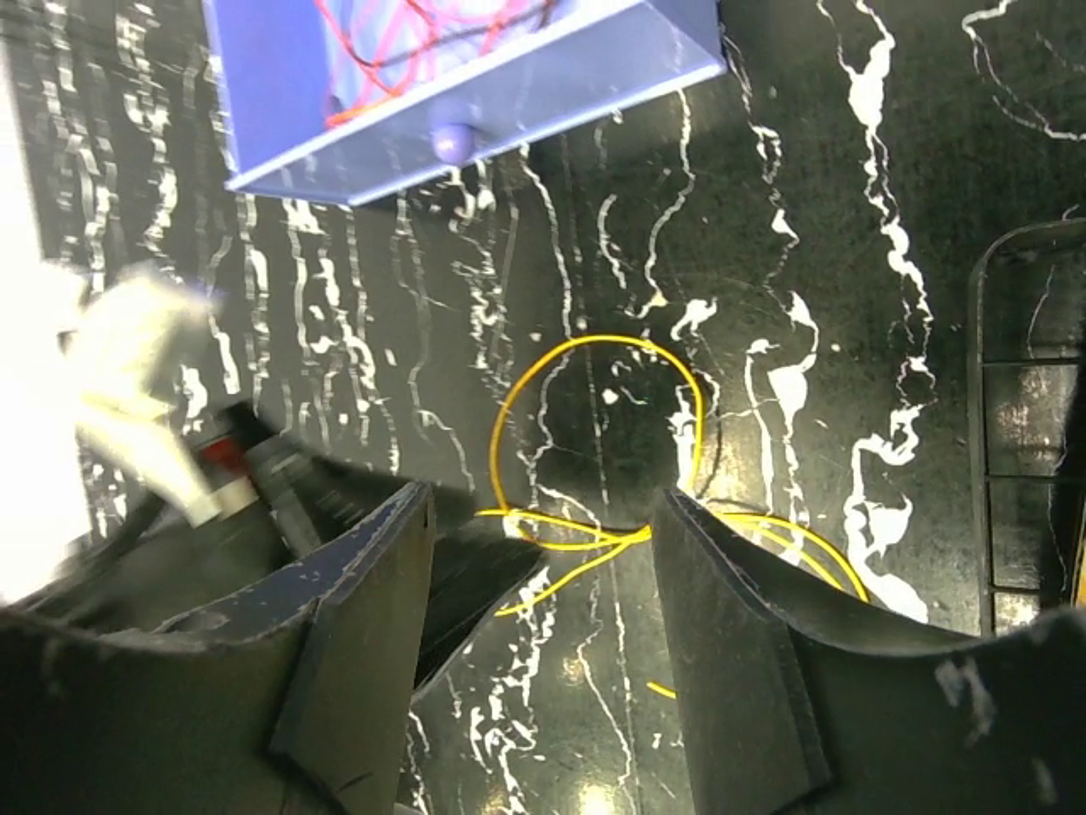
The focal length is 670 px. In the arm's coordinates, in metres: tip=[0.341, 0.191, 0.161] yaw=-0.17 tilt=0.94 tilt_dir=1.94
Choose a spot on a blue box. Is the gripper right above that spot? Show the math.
Blue box: at (601, 58)
Going straight down, the gripper lands at: (756, 430)
Error right in the picture ≈ -0.040 m
Error up in the picture ≈ 0.135 m
Picture right, in the arm's axes = (cos(yaw), sin(yaw)) = (cos(-0.17), sin(-0.17)) = (0.986, -0.169)
Picture up, in the arm's axes = (-sin(yaw), cos(yaw)) = (0.169, 0.986)
Move = error right × picture right + error up × picture up = -0.040 × (0.986, -0.169) + 0.135 × (0.169, 0.986) = (-0.017, 0.140) m
New position = tip + move = (0.341, 0.191) + (-0.017, 0.140) = (0.324, 0.331) m
Distance to move = √((-0.017)² + 0.140²) = 0.141 m
Lined up (within 0.02 m)? 0.141 ≥ 0.02, so no
